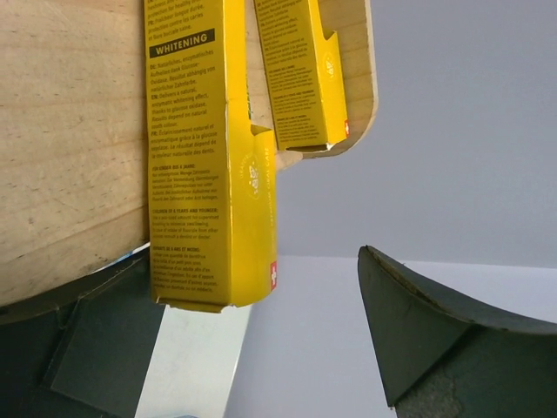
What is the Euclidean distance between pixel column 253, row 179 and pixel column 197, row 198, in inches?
0.8 inches
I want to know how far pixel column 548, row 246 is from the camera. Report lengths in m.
0.688 meters
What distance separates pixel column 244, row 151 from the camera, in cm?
11.1 centimeters
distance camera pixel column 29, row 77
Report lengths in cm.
8.8 centimeters
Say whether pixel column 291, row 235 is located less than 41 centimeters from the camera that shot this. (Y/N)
N
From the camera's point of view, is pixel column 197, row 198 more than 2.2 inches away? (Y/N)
Y
